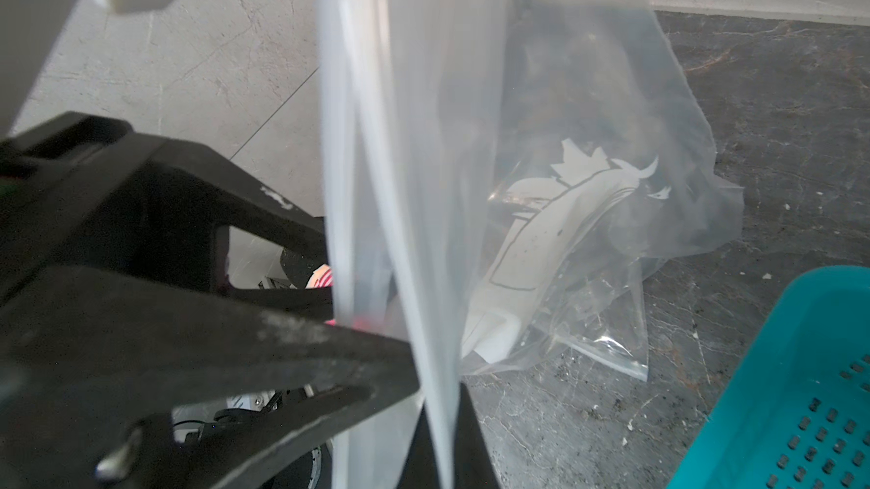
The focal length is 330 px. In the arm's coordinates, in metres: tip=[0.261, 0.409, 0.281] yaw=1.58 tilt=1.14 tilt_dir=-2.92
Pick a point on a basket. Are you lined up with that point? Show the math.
Basket: at (821, 427)
Spot straight below the gripper: (582, 444)
Offset right in the picture ≈ 0.164 m
Offset up in the picture ≈ 0.007 m
Picture right, in the arm's axes = (cos(yaw), sin(yaw)) = (cos(1.58), sin(1.58)) = (-0.009, 1.000)
Picture up, in the arm's axes = (-sin(yaw), cos(yaw)) = (-1.000, -0.009)
Move = offset right × picture right + offset up × picture up = 0.164 × (-0.009, 1.000) + 0.007 × (-1.000, -0.009) = (-0.008, 0.164) m
New position = tip + move = (0.261, 0.409) + (-0.008, 0.164) = (0.253, 0.573) m
Length of the move = √((-0.008)² + 0.164²) = 0.164 m
Lined up (within 0.02 m)? 0.164 ≥ 0.02, so no
